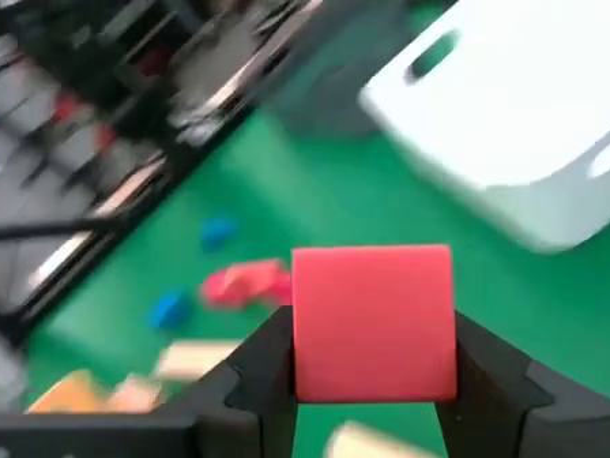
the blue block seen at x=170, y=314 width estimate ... 4 cm
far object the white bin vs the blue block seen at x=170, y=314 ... The blue block
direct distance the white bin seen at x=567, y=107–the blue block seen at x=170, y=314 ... 39 cm
